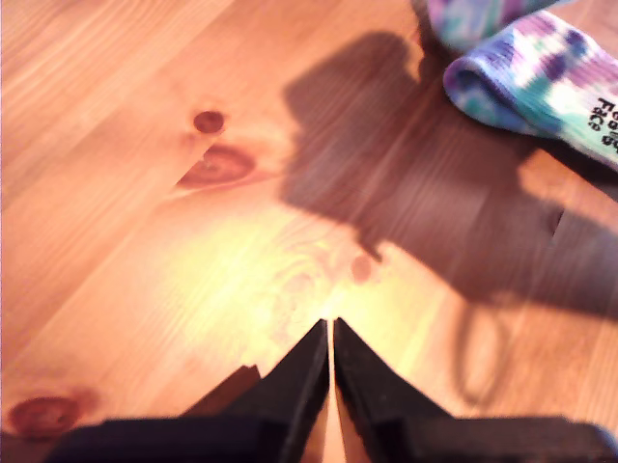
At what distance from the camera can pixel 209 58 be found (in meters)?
0.241

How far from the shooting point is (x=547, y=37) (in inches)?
11.09

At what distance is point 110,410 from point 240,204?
108mm

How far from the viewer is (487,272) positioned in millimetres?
246

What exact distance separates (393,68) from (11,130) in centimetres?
20.9

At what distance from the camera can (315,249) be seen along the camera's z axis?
22.4 cm

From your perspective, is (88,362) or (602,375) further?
(602,375)

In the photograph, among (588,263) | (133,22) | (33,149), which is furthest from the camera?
(588,263)

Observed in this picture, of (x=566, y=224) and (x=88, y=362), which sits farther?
(x=566, y=224)

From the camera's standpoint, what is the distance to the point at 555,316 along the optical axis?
0.817 feet

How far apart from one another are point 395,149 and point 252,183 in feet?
0.287

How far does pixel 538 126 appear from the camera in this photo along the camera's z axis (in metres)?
0.273

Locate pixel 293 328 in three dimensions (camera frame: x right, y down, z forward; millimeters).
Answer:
(-13, 43, 209)

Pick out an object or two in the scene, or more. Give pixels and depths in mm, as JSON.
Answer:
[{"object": "socks", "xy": [541, 78], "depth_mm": 280}]

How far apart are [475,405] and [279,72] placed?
208 millimetres

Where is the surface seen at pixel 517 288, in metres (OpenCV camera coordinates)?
(0.111, 0.028, 0.248)

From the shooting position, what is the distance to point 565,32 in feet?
0.921

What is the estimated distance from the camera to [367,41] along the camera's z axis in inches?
10.77
